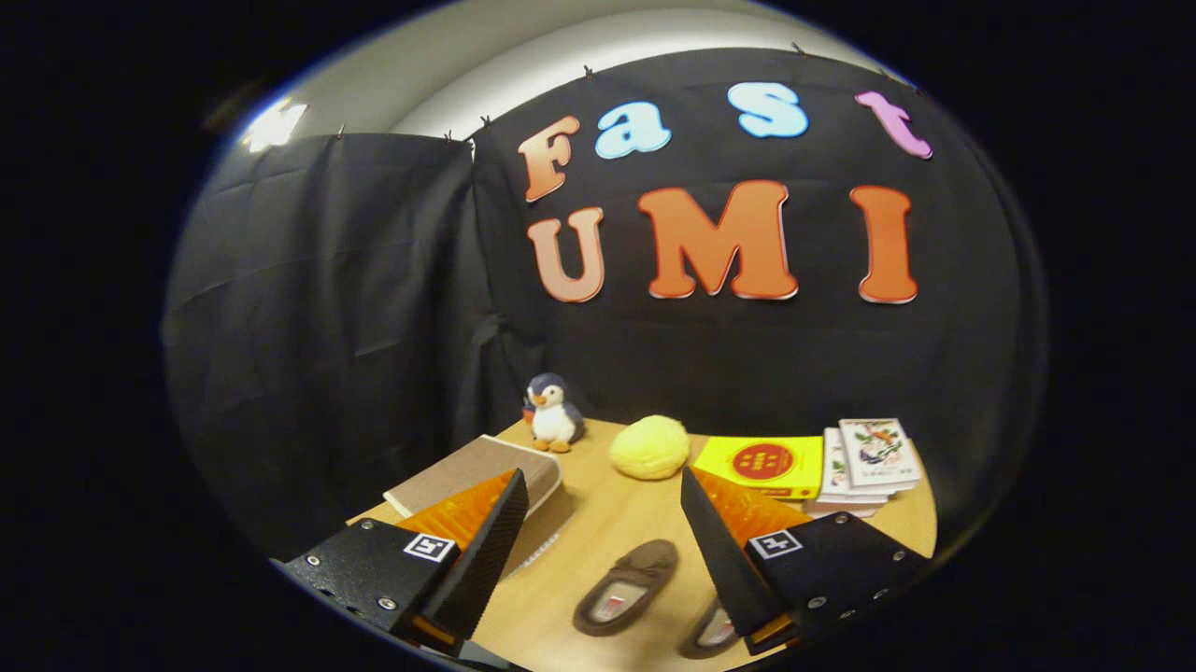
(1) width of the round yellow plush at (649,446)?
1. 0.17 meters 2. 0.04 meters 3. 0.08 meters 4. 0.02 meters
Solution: 1
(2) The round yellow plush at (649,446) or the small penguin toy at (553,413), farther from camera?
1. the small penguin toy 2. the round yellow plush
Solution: 1
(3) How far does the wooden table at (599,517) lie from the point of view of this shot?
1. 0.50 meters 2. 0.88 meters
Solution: 1
